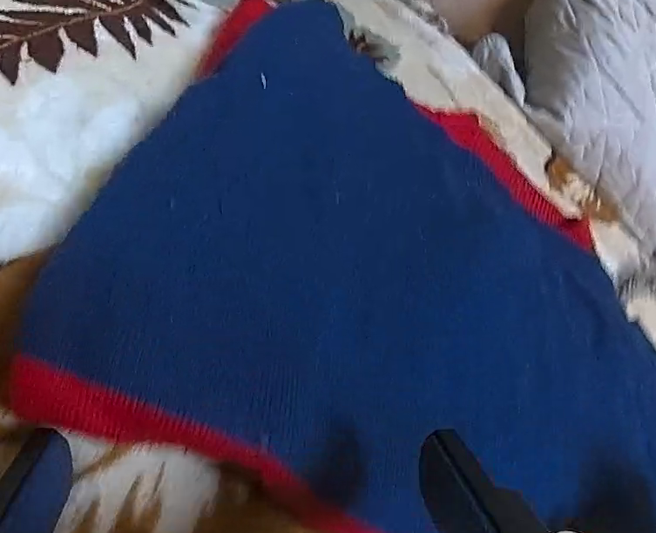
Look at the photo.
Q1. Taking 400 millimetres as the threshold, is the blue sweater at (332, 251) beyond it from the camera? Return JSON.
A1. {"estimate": false}

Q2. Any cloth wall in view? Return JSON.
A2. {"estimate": false}

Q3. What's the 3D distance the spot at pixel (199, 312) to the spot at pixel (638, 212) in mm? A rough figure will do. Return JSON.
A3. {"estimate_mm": 519}

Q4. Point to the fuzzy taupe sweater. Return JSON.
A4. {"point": null}

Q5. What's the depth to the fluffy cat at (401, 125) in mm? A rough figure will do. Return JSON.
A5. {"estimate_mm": null}

